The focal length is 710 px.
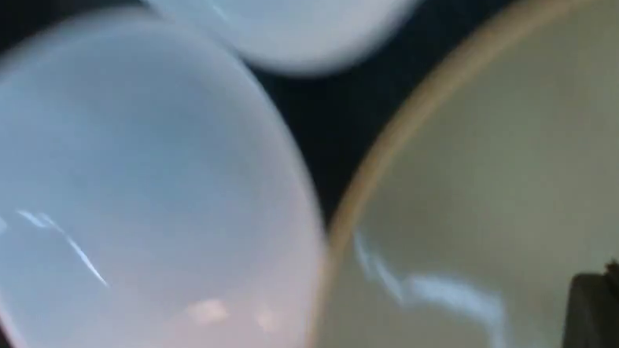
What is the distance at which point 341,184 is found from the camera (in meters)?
0.25

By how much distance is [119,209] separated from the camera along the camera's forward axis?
0.904 ft

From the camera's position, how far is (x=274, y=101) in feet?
0.84

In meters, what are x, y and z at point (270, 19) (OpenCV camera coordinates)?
(-0.013, -0.050, 0.233)

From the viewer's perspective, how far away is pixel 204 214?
0.26m

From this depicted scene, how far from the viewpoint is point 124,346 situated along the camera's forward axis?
11.01 inches

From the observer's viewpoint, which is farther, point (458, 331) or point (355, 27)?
point (458, 331)

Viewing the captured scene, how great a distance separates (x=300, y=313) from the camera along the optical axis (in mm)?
242

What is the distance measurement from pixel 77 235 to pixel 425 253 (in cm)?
13.3

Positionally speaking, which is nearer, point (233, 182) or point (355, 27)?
point (355, 27)

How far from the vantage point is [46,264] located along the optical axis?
0.29 meters

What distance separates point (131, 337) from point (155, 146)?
0.246 feet

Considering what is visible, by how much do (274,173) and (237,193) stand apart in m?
0.02

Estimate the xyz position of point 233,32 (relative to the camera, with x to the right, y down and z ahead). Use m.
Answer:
(-0.025, -0.046, 0.236)

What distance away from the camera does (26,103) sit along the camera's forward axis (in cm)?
25.3

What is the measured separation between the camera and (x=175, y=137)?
0.25 meters

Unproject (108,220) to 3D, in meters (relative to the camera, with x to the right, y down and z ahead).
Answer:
(-0.074, 0.017, 0.278)

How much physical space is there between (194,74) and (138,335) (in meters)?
0.11

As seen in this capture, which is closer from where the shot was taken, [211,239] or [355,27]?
[355,27]

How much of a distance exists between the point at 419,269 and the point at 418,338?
0.95 inches

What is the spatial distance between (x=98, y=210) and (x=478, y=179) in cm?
14.1
